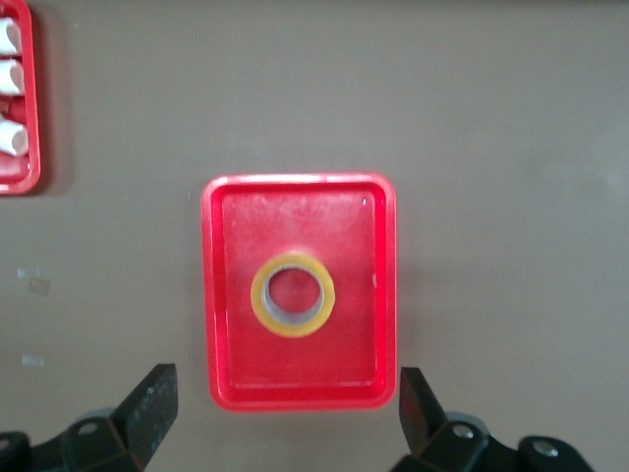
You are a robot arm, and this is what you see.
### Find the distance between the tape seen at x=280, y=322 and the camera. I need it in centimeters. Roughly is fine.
I'd say 52 cm.

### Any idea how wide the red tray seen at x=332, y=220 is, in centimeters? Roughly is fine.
I'd put it at 26 cm.

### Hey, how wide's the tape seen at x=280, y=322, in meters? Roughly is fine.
0.11 m

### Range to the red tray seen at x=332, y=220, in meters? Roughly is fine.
Depth: 0.55 m.

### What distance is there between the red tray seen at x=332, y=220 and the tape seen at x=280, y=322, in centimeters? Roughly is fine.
My estimate is 16 cm.

